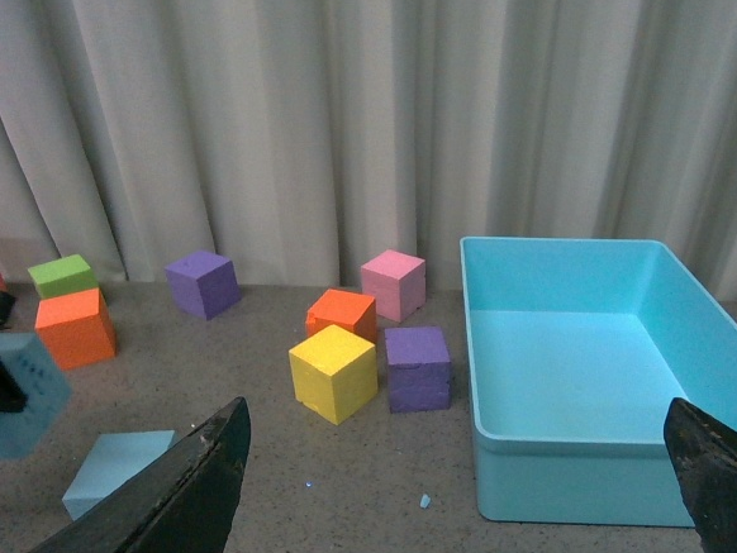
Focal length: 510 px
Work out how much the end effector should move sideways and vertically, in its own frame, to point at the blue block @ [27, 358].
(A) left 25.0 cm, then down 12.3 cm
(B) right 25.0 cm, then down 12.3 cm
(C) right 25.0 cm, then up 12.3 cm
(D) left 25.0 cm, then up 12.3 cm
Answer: A
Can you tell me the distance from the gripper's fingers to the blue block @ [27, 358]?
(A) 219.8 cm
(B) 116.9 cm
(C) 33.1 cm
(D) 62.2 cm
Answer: C
